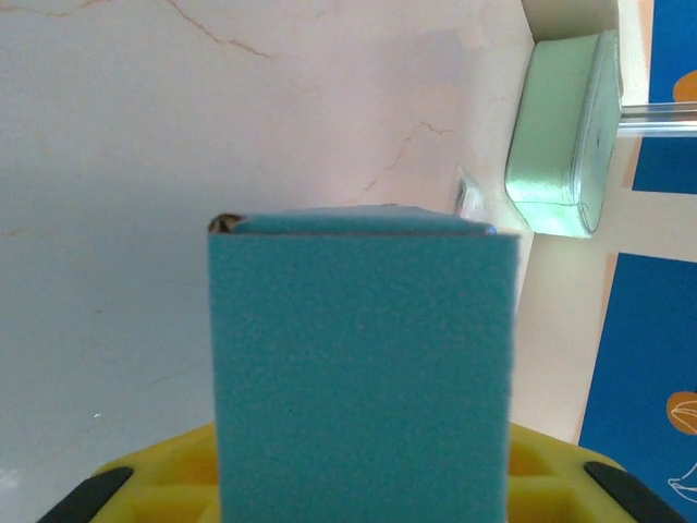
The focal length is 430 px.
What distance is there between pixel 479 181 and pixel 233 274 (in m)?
0.478

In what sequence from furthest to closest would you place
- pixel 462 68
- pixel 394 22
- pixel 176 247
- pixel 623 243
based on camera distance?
1. pixel 623 243
2. pixel 462 68
3. pixel 394 22
4. pixel 176 247

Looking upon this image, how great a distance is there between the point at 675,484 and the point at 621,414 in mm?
109

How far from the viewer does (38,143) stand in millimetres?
148

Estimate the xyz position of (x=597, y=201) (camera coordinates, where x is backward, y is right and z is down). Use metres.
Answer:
(-0.662, 0.387, -0.093)

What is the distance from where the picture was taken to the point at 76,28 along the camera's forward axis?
0.496ft

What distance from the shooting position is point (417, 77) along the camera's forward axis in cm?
34.4

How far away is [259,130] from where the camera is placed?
22.4cm

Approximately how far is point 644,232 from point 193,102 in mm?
769

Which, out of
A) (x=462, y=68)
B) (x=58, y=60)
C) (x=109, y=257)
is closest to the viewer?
(x=58, y=60)

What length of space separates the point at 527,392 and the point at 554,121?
0.469 m

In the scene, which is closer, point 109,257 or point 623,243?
point 109,257

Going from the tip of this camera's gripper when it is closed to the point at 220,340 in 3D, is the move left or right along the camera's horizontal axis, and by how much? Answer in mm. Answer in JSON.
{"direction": "left", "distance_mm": 16}

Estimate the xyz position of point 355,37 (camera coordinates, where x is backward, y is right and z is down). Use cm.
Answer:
(-27.5, 0.4, -14.4)

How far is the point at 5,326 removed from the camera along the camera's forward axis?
0.487ft

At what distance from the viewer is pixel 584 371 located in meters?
0.716

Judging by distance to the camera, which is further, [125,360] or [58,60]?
[125,360]

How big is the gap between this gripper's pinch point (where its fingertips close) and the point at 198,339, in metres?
0.144

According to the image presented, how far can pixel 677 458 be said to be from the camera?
2.081 feet

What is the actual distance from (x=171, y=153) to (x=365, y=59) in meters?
0.160

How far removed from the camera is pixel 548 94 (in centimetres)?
54.0

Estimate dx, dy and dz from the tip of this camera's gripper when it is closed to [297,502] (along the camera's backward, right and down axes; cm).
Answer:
(4.3, -0.8, -0.6)

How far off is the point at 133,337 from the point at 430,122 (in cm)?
29.3

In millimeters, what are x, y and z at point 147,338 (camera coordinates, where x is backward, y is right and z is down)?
(-192, -91, 35)

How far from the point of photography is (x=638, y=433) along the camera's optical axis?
663 mm

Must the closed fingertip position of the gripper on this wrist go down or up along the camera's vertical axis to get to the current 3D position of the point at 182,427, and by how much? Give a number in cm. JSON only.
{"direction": "down", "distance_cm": 4.9}

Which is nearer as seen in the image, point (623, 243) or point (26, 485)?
point (26, 485)
